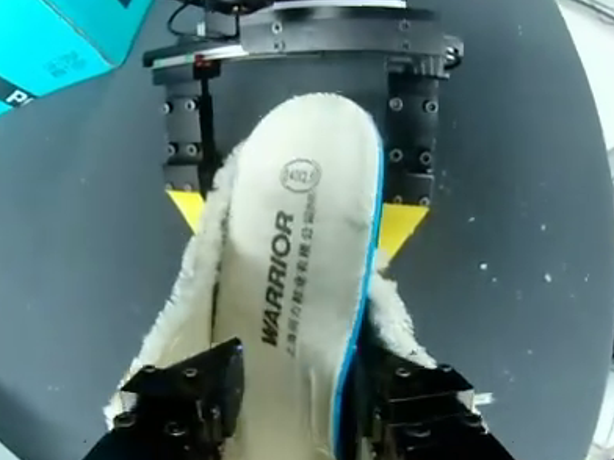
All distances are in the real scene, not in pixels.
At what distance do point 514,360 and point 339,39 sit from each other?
178mm

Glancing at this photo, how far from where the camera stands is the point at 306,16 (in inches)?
4.02

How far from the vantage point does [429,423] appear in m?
0.07

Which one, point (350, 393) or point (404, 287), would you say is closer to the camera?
point (350, 393)

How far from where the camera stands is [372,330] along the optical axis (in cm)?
10.5

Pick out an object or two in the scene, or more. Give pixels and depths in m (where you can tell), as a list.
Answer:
- cream fleece-lined shoe [169,340]
- blue-edged white insole [290,235]: 0.114 m
- black table [38,282]: 0.199 m

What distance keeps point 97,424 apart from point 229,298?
0.582 ft

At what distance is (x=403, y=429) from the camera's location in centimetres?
6.6

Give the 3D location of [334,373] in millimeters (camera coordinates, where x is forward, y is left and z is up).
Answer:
(100, -9, -46)

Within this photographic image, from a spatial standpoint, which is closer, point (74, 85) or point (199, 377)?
point (199, 377)

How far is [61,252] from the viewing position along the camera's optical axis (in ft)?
0.65

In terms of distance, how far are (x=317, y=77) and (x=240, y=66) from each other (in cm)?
5.4

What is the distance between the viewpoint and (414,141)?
0.12 meters

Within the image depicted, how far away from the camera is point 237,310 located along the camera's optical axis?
115mm

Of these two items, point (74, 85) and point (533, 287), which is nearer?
point (533, 287)

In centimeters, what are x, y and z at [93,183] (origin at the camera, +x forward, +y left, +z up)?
(20.4, 15.6, 3.4)

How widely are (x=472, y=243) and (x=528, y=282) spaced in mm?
42

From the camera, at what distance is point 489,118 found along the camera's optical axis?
0.558ft
